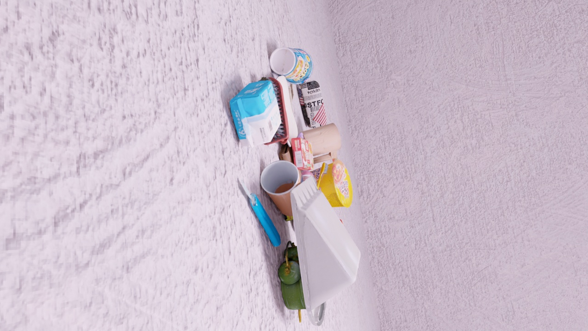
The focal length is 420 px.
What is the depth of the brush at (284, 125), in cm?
89.7
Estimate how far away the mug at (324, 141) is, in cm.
126.2
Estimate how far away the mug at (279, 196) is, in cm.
87.6
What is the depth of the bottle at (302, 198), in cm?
108.2
